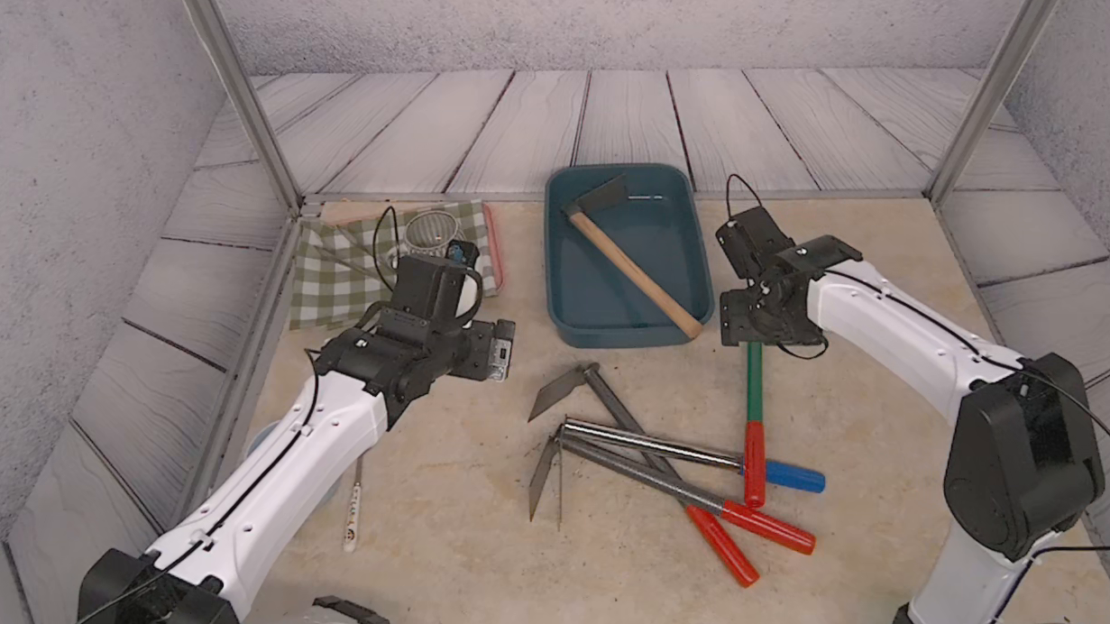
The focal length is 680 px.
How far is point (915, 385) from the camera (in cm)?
55.7
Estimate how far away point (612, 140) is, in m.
1.19
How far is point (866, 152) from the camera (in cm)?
120.9
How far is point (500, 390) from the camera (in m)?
0.98
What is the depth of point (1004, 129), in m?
1.09
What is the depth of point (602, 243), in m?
1.12
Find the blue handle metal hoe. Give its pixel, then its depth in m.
(793, 476), 0.867 m
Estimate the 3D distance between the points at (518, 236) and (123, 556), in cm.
79.7
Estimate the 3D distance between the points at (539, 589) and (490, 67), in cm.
74.5
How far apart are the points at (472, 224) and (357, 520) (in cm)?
51.0
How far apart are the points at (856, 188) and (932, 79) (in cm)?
24.8
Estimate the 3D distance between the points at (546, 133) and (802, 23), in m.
0.44
